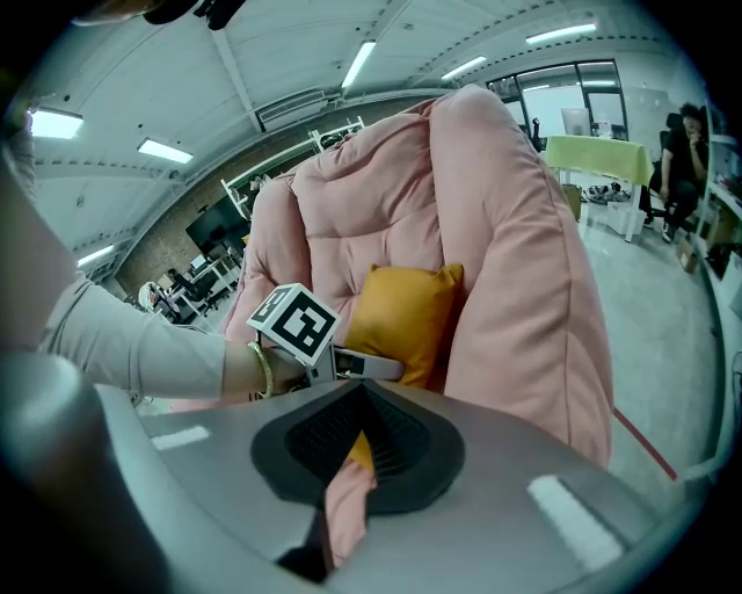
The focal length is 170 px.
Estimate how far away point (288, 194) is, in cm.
42.5
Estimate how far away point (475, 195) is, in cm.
18.7
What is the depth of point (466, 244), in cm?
22.0
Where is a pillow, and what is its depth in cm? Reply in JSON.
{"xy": [402, 308], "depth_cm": 23.8}
